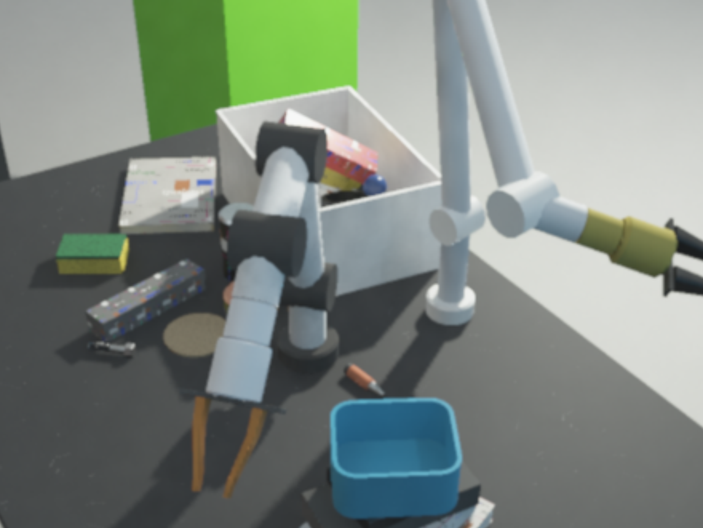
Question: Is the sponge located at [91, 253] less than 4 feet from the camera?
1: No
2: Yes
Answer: 1: No

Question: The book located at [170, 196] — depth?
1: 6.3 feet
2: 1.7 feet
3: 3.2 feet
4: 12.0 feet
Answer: 1: 6.3 feet

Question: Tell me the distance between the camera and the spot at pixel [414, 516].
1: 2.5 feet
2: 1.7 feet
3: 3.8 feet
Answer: 3: 3.8 feet

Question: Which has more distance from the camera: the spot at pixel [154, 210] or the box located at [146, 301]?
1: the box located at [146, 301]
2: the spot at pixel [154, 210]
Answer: 2: the spot at pixel [154, 210]

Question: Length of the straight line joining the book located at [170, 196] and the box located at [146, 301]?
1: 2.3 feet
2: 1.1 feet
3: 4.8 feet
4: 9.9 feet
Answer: 2: 1.1 feet

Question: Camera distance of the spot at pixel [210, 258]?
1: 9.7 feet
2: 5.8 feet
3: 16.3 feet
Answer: 2: 5.8 feet

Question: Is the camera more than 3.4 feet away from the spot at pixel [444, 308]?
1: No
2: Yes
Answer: 2: Yes

